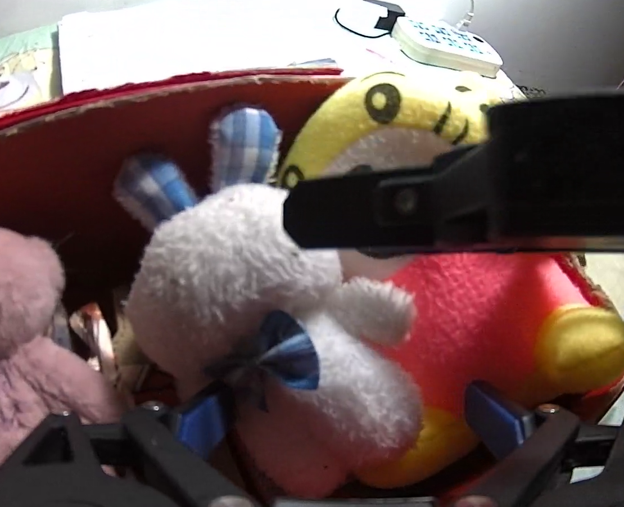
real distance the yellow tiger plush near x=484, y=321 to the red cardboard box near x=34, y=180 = 0.186 meters
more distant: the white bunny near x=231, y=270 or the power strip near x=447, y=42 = the power strip
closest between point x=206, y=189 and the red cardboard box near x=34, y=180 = the red cardboard box near x=34, y=180
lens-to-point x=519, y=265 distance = 0.144 meters
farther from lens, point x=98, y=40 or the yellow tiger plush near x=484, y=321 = point x=98, y=40
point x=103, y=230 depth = 0.183 meters
